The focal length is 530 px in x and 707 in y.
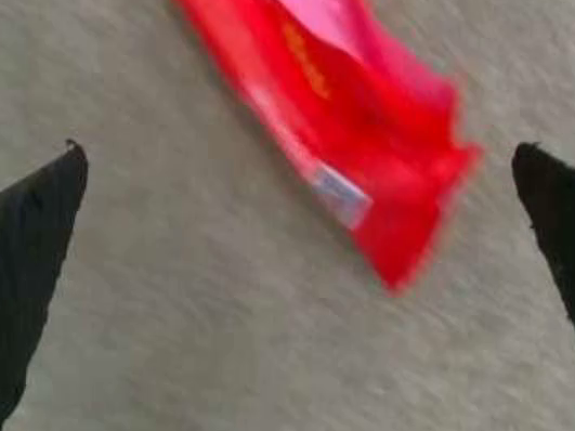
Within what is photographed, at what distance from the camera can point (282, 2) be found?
0.697 ft

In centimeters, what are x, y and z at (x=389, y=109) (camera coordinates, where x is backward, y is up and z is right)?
(-21.3, 3.3, 4.1)

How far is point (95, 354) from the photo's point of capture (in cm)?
22.0

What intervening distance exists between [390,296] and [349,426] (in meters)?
0.043

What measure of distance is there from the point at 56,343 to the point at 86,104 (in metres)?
0.078

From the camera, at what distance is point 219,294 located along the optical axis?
0.221 metres

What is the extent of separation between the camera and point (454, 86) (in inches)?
8.75

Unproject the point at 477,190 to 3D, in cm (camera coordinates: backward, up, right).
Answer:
(-22.2, 0.8, 7.8)

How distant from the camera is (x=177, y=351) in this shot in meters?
0.220

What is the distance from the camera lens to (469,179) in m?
0.222

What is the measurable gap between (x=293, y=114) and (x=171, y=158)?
0.055 meters

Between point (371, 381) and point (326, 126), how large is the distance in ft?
0.264

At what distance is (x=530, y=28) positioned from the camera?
22.3 centimetres

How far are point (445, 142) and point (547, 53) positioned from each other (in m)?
0.054

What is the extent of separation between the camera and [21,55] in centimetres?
22.4

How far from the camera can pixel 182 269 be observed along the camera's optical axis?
0.221 meters

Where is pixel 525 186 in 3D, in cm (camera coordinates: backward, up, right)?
(-12.6, 0.5, 5.6)

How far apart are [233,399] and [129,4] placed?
0.135 metres
